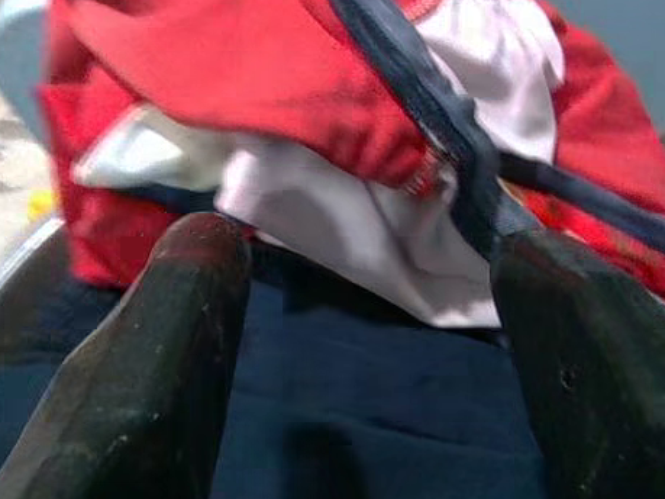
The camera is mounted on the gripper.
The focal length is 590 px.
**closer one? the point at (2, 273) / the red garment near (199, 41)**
the red garment near (199, 41)

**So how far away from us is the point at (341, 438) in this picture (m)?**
0.145 m

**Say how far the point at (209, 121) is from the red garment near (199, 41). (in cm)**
2.5 cm

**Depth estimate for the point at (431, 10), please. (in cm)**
21.7 cm

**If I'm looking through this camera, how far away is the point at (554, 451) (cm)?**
8.3 cm

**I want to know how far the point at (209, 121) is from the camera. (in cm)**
15.5 cm

